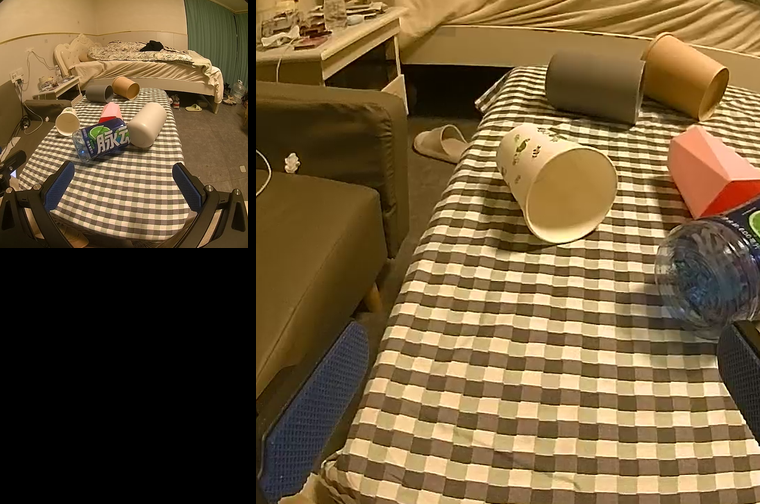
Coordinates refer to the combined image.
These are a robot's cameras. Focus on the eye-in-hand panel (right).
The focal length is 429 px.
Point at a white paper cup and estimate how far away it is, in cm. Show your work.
Pixel: (554, 180)
Edges: (531, 232), (569, 141)
Size in pixels = √((569 − 531)² + (232 − 141)²) = 99 px
True size ≈ 6.9 cm
Distance from the camera = focal length × true size ÷ size in pixels = 429 × 6.9 ÷ 99 = 29.9 cm
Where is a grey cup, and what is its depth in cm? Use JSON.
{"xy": [596, 86], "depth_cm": 43.3}
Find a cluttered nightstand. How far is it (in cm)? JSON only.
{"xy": [314, 37], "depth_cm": 90.7}
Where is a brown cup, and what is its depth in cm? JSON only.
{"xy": [685, 77], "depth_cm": 44.8}
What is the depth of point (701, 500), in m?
0.157
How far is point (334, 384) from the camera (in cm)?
8.8
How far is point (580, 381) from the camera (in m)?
0.215
